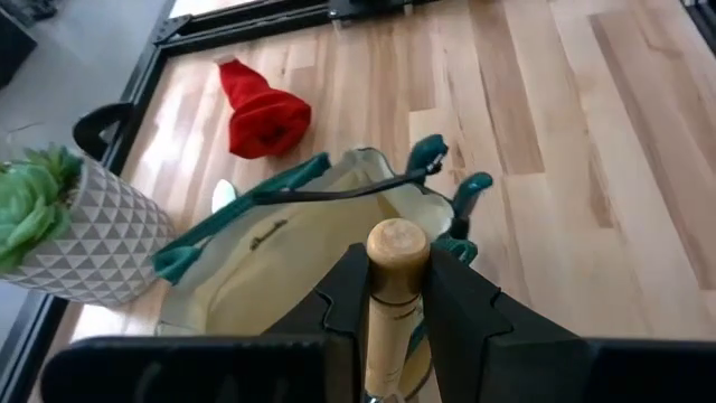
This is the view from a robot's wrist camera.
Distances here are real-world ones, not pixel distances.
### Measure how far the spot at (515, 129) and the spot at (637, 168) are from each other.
About 0.118 metres.

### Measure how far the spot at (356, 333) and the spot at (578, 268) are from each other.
About 0.316 metres.

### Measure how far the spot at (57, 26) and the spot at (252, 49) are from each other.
About 3.444 metres.

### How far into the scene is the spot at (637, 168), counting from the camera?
About 0.340 metres.

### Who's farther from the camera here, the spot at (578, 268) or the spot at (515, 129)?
The spot at (515, 129).

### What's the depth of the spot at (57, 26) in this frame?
About 2.893 metres.

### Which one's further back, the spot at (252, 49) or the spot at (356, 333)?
The spot at (252, 49).

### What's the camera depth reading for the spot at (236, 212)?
About 0.241 metres.

